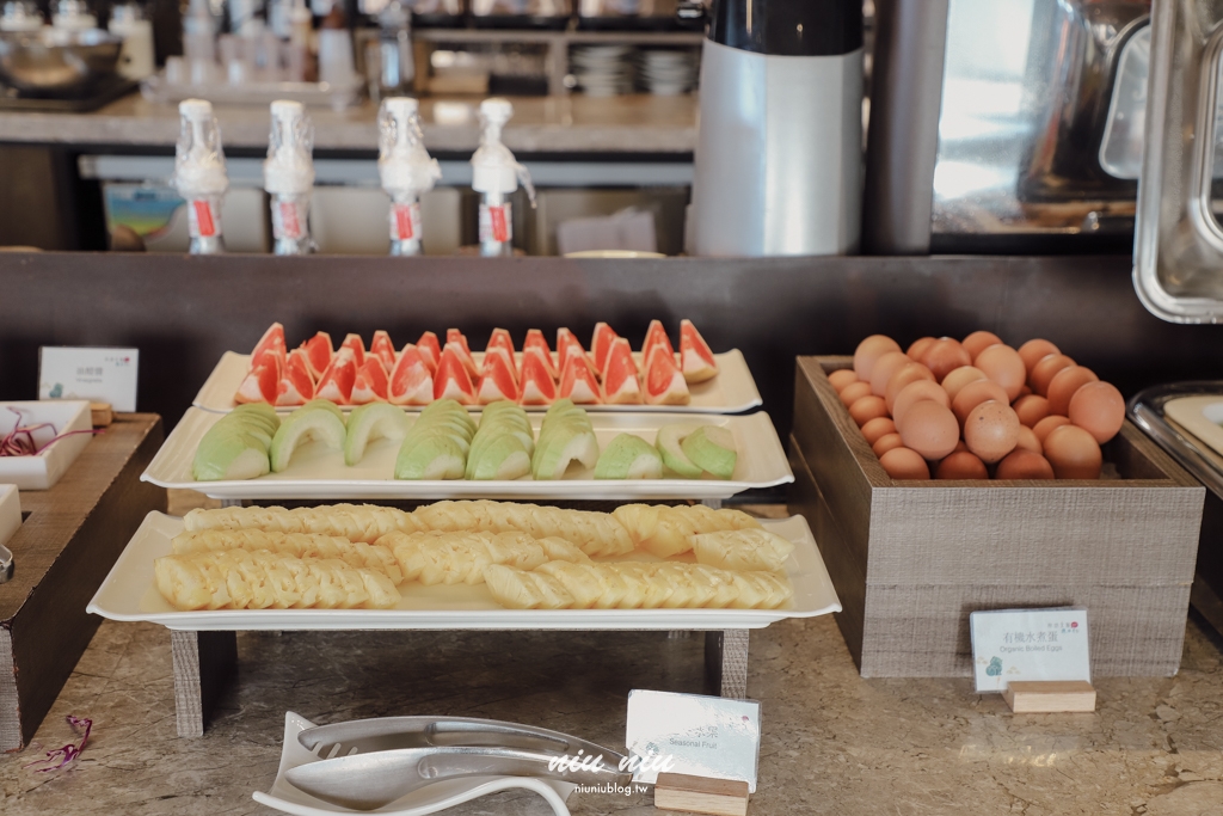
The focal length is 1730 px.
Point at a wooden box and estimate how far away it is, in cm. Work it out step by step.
Pixel: (991, 545)
Edges: (791, 504), (1190, 581)
Span in pixels = sqrt((1190 - 791)^2 + (581 - 504)^2) = 406 px
Physical span: about 31.8 cm
Distance = focal length * physical span / span in pixels = 1730 * 31.8 / 406 = 135.5 cm
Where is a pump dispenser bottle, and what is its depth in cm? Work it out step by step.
Pixel: (497, 181)
Edges: (495, 98), (498, 256)
Span in pixels = sqrt((498 - 495)^2 + (256 - 98)^2) = 158 px
Physical span: about 15.6 cm
Distance = focal length * physical span / span in pixels = 1730 * 15.6 / 158 = 170.8 cm
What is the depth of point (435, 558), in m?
1.268
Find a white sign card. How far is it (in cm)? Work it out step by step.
Pixel: (693, 735)
Edges: (627, 729), (760, 743)
Span in pixels = sqrt((760 - 627)^2 + (743 - 729)^2) = 134 px
Physical span: about 9.5 cm
Distance = focal length * physical span / span in pixels = 1730 * 9.5 / 134 = 122.6 cm
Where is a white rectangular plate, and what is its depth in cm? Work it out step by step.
Pixel: (454, 603)
Edges: (93, 597), (839, 603)
Span in pixels = sqrt((839 - 93)^2 + (603 - 597)^2) = 746 px
Physical span: about 53.5 cm
Distance = focal length * physical span / span in pixels = 1730 * 53.5 / 746 = 124.1 cm
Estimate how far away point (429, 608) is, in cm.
124.1
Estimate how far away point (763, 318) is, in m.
1.741
